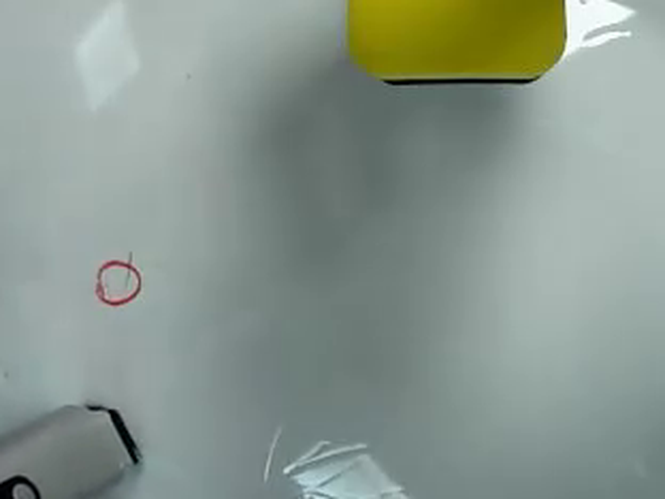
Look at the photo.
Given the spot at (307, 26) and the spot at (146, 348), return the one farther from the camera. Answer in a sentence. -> Checking the spot at (307, 26) against the spot at (146, 348), the farther from the camera turns out to be the spot at (146, 348).
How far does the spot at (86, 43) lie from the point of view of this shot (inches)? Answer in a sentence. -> From the viewpoint of this photo, the spot at (86, 43) is 8.0 in away.
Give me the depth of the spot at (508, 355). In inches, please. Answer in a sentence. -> The spot at (508, 355) lies at roughly 6.5 in from the camera.
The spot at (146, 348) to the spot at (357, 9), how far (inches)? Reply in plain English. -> Straight-line distance, the spot at (146, 348) to the spot at (357, 9): 8.0 in.
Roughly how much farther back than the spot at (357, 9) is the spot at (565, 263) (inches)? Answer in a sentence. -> The range offset of the spot at (565, 263) beyond the spot at (357, 9) is 2.6 in.
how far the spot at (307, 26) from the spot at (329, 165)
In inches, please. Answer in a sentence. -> The direct distance between the spot at (307, 26) and the spot at (329, 165) works out to 2.2 in.
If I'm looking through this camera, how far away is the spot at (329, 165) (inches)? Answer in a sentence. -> In this image, the depth of the spot at (329, 165) is roughly 6.7 in.
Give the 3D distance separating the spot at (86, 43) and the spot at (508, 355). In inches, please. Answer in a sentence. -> The 3D distance between the spot at (86, 43) and the spot at (508, 355) comes to 10.0 in.
